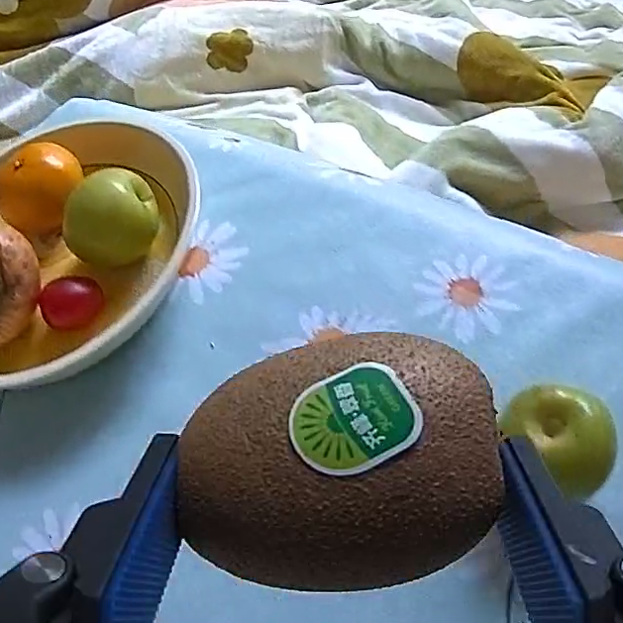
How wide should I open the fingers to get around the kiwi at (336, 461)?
About 0.057 metres.

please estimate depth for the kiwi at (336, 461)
About 0.095 metres.

